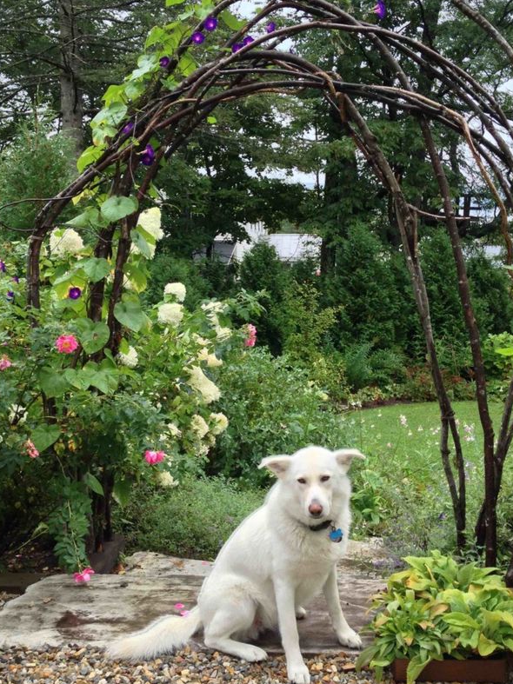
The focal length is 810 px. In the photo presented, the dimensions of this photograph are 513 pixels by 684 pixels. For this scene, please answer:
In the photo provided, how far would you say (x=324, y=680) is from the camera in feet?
9.62

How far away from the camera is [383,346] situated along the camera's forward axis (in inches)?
556

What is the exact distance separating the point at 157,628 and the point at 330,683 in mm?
690

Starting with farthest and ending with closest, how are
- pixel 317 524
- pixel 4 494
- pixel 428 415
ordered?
pixel 428 415 > pixel 4 494 > pixel 317 524

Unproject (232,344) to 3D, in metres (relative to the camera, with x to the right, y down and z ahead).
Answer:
(-0.19, 0.02, 6.47)

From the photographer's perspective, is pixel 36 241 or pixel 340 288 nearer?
pixel 36 241

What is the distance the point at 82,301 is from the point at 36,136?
7444 millimetres

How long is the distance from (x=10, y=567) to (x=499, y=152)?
127 inches

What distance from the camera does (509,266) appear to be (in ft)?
11.0

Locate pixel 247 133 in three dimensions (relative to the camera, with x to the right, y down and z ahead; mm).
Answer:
(-198, -4546, 17522)

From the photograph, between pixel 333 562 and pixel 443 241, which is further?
pixel 443 241

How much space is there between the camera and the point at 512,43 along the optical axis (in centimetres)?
1632

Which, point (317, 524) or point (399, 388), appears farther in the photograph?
point (399, 388)

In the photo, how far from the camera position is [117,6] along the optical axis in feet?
50.2

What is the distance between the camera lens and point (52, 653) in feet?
10.4

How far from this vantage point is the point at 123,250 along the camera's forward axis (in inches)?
144

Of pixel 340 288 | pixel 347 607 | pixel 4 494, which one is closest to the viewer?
pixel 347 607

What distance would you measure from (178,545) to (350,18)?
10.7 ft

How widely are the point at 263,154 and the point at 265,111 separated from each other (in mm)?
1751

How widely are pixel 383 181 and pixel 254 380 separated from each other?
375 cm

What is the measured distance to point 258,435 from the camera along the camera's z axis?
6.68 m

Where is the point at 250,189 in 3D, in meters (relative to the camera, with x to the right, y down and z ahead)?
(-0.13, -3.50, 18.54)

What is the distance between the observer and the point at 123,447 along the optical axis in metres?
4.10
